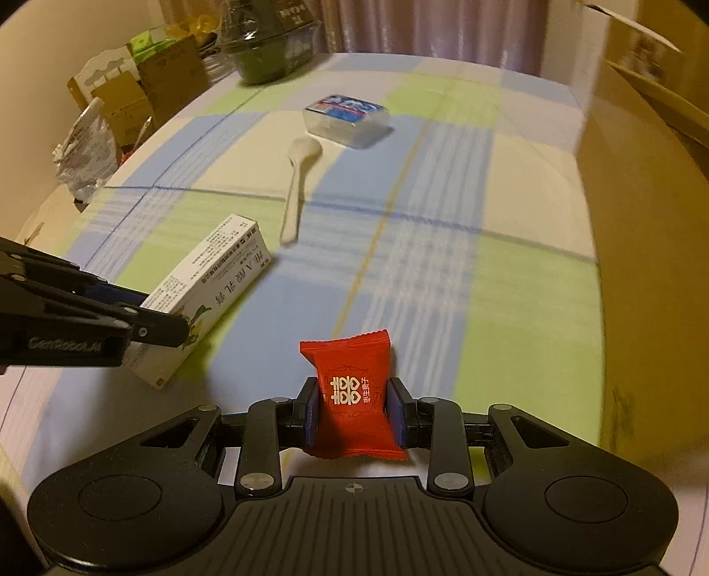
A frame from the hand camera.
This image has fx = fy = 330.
(1) depth of the surface at (182, 395)
In cm, please.
Solution: 18.9 centimetres
(2) I'd like the distance from the camera to the surface at (477, 164). In cm, please.
Solution: 28.0 centimetres
(3) Which sits closer to the camera, the surface at (590, 242) or the surface at (178, 291), in this frame?
Solution: The surface at (178, 291)
(4) Distance of the surface at (182, 395) relative to the surface at (360, 384) in cm?
Solution: 13.0 centimetres
(5) Report the point-to-point distance between the surface at (590, 242) and the surface at (171, 142). In cm, please.
Solution: 51.6 centimetres
(6) More than 90 centimetres between the camera and the surface at (171, 142)?
Solution: No
